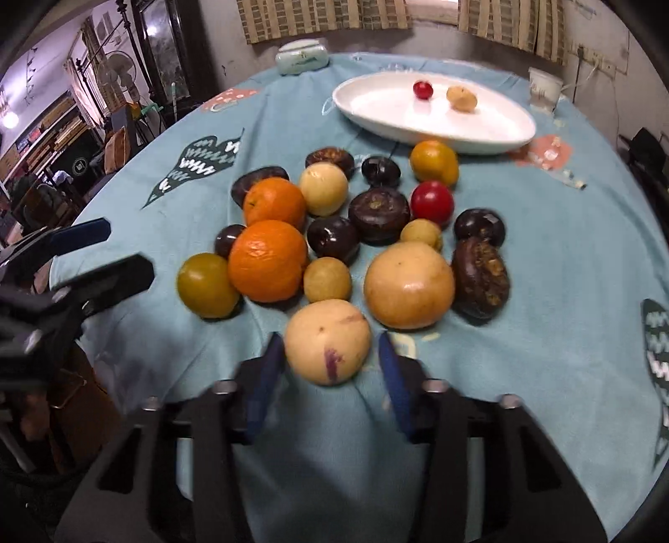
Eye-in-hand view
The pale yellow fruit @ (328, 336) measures 38 mm across.
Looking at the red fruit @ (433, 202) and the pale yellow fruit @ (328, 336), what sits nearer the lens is the pale yellow fruit.
